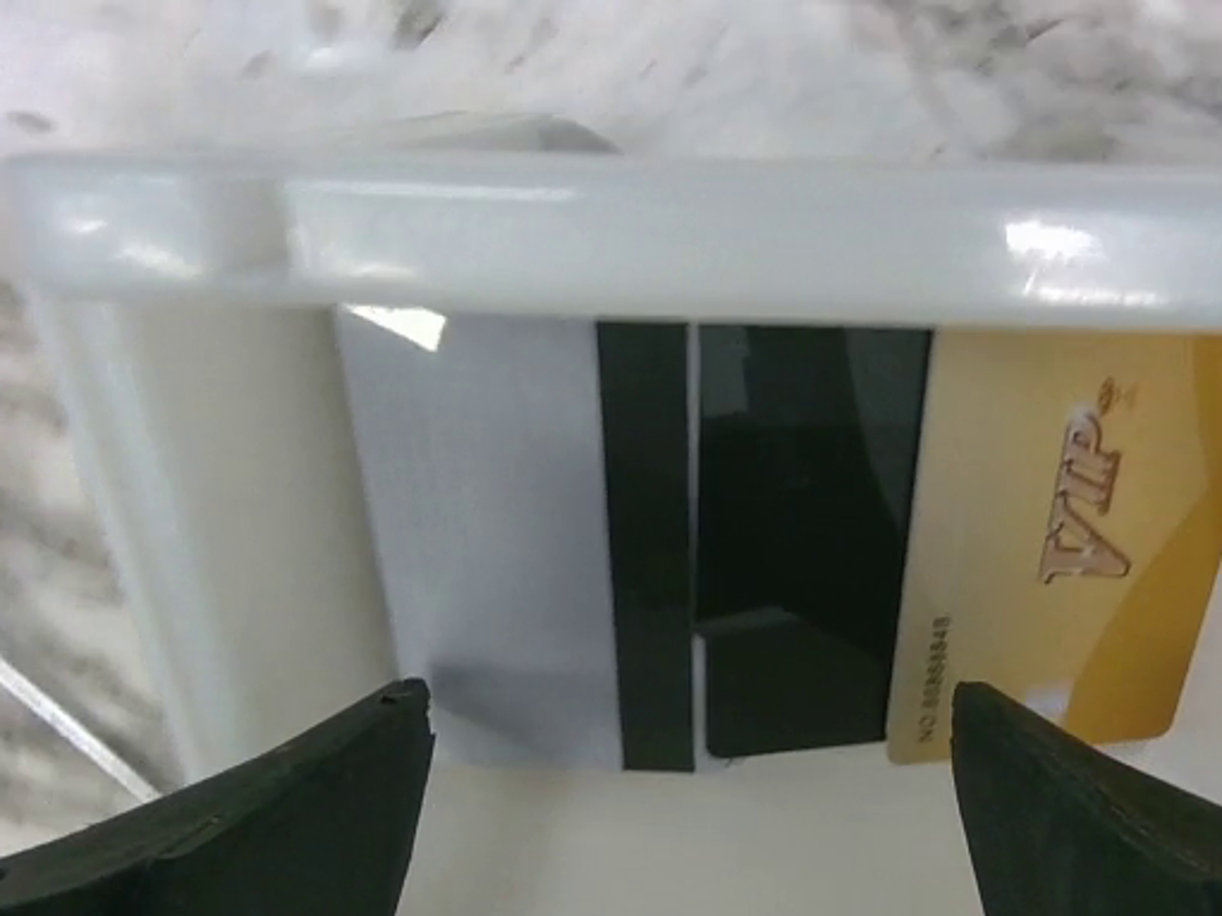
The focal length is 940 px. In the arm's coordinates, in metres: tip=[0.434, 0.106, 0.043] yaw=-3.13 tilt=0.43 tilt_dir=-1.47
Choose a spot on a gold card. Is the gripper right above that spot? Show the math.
Gold card: at (1084, 453)
Going straight down, the gripper lands at: (698, 647)
Gap right in the picture ≈ 0.061 m
Gap up in the picture ≈ 0.036 m
Picture right, in the arm's axes = (cos(yaw), sin(yaw)) = (cos(-3.13), sin(-3.13)) = (-1.000, -0.012)
Picture up, in the arm's axes = (-sin(yaw), cos(yaw)) = (0.012, -1.000)
Move = gap right · picture right + gap up · picture up = 0.061 · (-1.000, -0.012) + 0.036 · (0.012, -1.000) = (-0.061, -0.037) m
Goal = tip + move = (0.434, 0.106) + (-0.061, -0.037) = (0.373, 0.069) m
Length of the move = √((-0.061)² + (-0.037)²) = 0.071 m
Lined up (within 0.02 m)? 0.071 ≥ 0.02, so no
